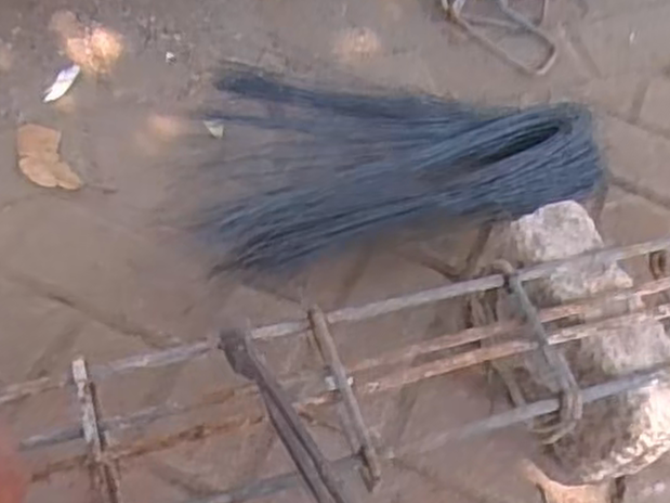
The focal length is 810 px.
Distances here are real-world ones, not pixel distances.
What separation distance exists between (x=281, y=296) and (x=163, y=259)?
12.2cm

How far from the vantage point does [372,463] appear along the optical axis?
562 millimetres

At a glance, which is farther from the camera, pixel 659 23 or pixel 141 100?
pixel 659 23

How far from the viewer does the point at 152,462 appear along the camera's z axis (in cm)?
70.6

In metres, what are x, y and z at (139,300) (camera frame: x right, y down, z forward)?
(-0.186, 0.047, 0.775)

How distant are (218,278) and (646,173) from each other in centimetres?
48.9

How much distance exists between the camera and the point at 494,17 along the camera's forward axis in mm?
978

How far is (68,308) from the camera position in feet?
2.507

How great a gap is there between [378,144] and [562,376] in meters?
0.372

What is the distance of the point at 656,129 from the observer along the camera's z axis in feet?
3.087

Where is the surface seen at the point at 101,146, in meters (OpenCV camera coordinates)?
(-0.243, -0.109, 0.851)

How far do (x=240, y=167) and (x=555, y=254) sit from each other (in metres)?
0.356

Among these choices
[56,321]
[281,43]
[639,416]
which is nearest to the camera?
[639,416]

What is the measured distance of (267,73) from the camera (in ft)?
3.013

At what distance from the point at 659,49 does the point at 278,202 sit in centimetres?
53.0

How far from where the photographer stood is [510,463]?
733mm

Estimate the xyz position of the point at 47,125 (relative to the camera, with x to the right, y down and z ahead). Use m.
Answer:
(-0.301, -0.132, 0.859)

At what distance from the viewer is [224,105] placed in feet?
2.930

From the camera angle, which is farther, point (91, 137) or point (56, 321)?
point (91, 137)

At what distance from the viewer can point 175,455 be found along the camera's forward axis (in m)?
0.708

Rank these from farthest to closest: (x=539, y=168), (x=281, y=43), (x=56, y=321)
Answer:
(x=281, y=43)
(x=539, y=168)
(x=56, y=321)

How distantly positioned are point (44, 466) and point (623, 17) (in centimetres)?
84.2

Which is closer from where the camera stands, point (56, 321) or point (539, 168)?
point (56, 321)
